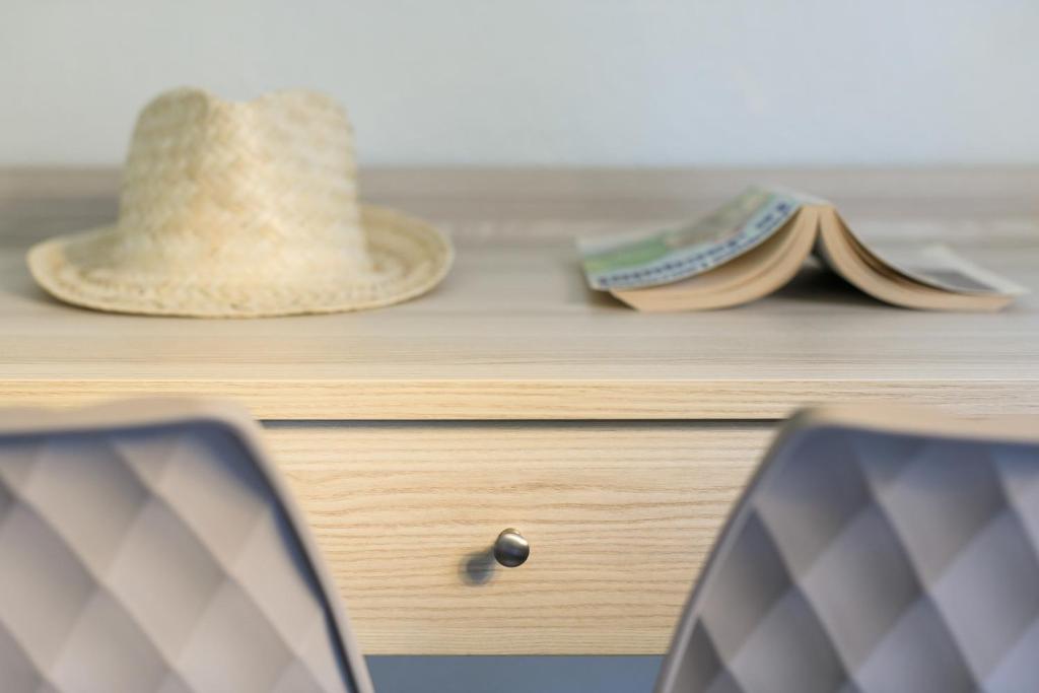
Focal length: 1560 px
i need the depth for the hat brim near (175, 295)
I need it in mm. 892 millimetres.
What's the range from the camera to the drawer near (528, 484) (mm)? 786 millimetres.
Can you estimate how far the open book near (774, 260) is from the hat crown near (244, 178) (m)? 0.313 metres.
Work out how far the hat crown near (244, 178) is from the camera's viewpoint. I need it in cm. 90.7 centimetres.
